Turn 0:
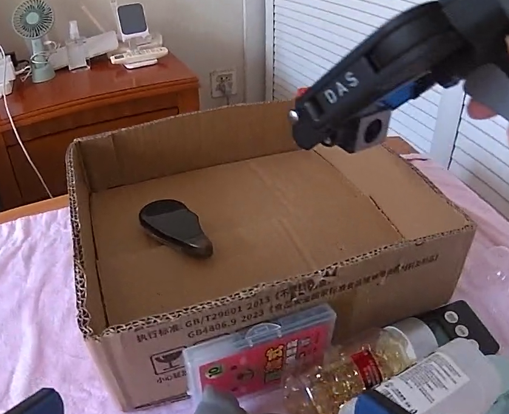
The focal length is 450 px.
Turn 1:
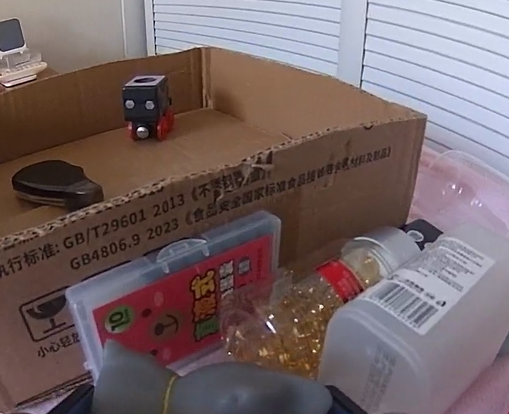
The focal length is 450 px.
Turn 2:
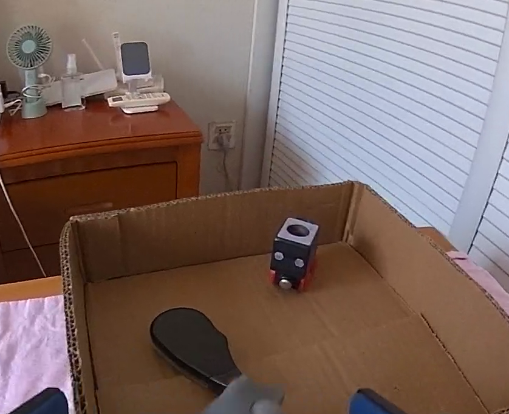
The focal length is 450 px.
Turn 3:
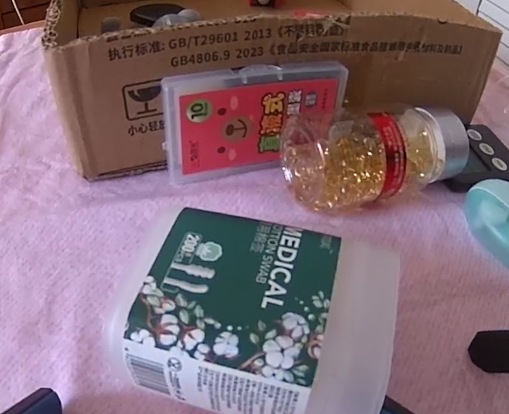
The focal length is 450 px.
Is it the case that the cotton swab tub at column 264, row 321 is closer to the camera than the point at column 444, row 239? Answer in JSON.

{"answer": true}

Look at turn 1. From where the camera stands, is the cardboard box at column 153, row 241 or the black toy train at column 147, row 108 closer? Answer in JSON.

{"answer": "cardboard box"}

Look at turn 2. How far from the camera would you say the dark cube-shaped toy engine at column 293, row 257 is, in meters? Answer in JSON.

{"answer_m": 0.327}

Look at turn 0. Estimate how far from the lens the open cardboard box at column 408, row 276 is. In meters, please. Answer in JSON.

{"answer_m": 0.272}

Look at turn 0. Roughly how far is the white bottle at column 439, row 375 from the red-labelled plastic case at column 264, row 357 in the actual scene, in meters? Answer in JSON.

{"answer_m": 0.096}

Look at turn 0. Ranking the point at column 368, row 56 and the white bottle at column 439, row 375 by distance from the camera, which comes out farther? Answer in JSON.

{"answer": "white bottle at column 439, row 375"}

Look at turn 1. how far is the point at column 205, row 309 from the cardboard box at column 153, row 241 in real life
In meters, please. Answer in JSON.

{"answer_m": 0.036}

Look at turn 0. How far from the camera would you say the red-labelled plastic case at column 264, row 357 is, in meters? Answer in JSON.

{"answer_m": 0.240}

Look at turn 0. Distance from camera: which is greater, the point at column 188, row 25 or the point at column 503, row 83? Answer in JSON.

{"answer": "point at column 188, row 25"}

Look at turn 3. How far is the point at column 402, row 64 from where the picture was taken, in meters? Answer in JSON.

{"answer_m": 0.228}

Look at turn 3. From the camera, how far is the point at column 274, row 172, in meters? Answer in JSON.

{"answer_m": 0.231}

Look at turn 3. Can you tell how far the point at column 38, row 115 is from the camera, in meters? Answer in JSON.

{"answer_m": 0.263}

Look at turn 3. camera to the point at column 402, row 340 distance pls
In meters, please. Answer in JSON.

{"answer_m": 0.168}

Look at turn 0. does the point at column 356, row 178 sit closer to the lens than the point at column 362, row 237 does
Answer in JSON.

{"answer": false}

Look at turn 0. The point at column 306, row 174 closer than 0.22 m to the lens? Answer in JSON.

{"answer": false}

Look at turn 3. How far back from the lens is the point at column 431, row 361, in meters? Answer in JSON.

{"answer_m": 0.161}

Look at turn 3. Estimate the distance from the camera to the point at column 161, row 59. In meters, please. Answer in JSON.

{"answer_m": 0.186}

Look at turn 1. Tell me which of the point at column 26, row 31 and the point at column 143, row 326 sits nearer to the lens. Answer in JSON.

{"answer": "point at column 143, row 326"}

